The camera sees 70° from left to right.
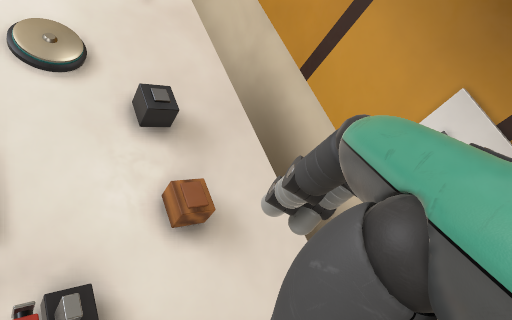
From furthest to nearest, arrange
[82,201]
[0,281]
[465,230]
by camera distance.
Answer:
[82,201] → [0,281] → [465,230]

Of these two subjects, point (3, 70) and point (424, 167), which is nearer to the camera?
point (424, 167)

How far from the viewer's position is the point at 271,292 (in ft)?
1.947

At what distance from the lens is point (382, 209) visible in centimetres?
9.7

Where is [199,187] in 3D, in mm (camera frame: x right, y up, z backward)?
(-89, -43, -579)

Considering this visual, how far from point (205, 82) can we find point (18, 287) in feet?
1.763

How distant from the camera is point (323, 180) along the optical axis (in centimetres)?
18.1

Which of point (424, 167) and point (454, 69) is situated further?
point (454, 69)

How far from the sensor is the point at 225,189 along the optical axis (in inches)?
26.41

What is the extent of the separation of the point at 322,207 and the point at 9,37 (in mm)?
629

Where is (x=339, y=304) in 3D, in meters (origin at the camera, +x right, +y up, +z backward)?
(0.021, -0.037, -0.094)

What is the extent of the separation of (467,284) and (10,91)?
660mm

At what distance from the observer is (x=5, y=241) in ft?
1.460

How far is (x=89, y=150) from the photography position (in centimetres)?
57.5

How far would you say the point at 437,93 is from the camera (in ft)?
2.678

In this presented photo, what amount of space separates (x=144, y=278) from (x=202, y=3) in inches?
58.77

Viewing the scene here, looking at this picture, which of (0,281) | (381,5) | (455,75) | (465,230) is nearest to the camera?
(465,230)

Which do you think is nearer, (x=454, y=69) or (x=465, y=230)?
(x=465, y=230)

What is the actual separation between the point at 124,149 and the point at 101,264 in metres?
0.199

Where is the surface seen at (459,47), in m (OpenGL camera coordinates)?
(0.430, 0.238, -0.777)

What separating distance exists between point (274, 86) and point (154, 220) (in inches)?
34.77

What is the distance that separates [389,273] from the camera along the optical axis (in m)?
0.089

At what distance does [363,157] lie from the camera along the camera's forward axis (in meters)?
0.126
